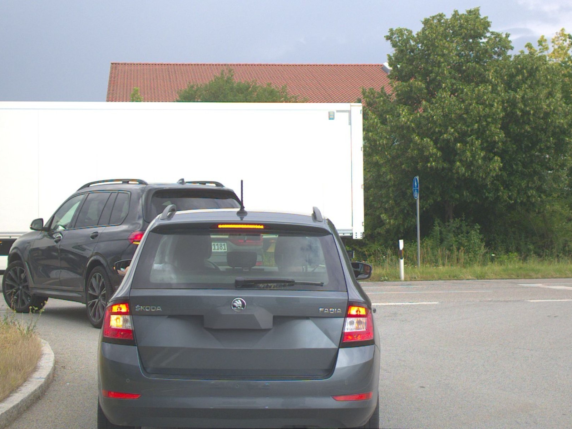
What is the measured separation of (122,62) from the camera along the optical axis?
66.8 meters

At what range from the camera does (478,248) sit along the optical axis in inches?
1521

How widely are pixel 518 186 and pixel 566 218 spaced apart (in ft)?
14.6

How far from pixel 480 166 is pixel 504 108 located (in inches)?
75.7

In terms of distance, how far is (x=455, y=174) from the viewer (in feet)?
125

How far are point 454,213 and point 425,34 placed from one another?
5.89m

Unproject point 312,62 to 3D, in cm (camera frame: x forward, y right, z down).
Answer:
(6795, 148, -838)

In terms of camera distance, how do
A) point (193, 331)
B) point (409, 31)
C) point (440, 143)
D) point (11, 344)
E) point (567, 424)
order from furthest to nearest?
point (409, 31) > point (440, 143) > point (11, 344) > point (567, 424) > point (193, 331)

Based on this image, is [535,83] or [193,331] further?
[535,83]

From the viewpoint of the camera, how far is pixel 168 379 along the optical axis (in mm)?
6470

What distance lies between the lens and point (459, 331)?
14.6 meters

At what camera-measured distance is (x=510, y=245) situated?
137 feet

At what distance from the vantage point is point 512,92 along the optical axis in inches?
1482

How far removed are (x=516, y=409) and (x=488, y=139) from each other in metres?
28.8

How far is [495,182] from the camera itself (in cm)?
3872

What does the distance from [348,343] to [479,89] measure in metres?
33.1

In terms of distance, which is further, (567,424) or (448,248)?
(448,248)

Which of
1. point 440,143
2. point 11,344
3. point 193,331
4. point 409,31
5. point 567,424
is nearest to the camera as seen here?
point 193,331

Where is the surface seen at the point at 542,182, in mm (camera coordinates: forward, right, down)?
(38899, 8158, -1004)

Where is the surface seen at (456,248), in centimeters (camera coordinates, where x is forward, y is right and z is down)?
(3808, 531, 107)

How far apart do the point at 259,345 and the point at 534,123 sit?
1297 inches

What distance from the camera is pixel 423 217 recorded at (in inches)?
1543

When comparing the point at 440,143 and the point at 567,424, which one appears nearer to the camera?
the point at 567,424
